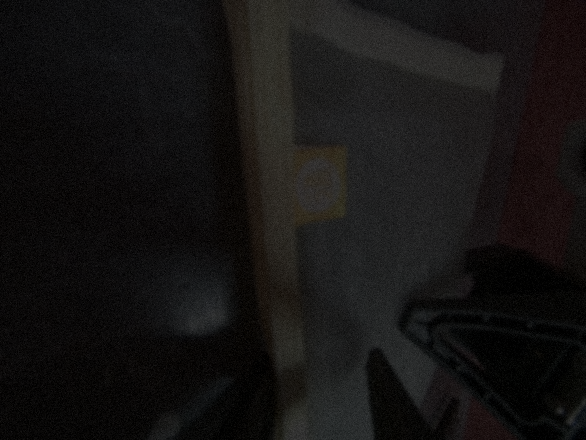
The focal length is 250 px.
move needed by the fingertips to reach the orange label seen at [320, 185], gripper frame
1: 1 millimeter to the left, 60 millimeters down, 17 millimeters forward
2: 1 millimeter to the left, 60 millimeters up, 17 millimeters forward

2: 1 millimeter to the left, 60 millimeters up, 17 millimeters forward

